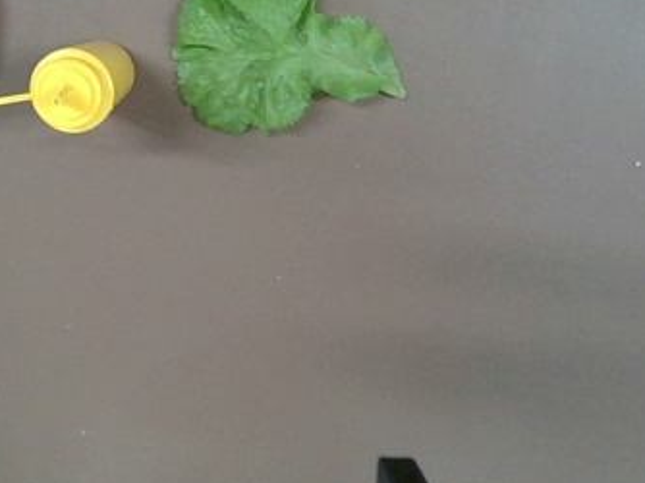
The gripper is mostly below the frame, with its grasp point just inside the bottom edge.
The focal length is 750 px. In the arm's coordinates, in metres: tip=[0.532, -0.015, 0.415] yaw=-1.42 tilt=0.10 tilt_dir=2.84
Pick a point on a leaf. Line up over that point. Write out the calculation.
Leaf: pixel (257, 53)
Spot straight below the gripper: (217, 167)
Offset right in the picture ~ 0.029 m
Offset up in the picture ~ 0.086 m
Picture right, in the arm's axes = (cos(yaw), sin(yaw)) = (cos(-1.42), sin(-1.42)) = (0.150, -0.989)
Picture up, in the arm's axes = (-sin(yaw), cos(yaw)) = (0.989, 0.150)
Move = offset right * picture right + offset up * picture up = 0.029 * (0.150, -0.989) + 0.086 * (0.989, 0.150) = (0.089, -0.016) m
New position = tip + move = (0.532, -0.015) + (0.089, -0.016) = (0.621, -0.031) m
Length of the move = sqrt(0.089**2 + (-0.016)**2) = 0.090 m
Already lined up (within 0.02 m)? 0.090 >= 0.02, so no
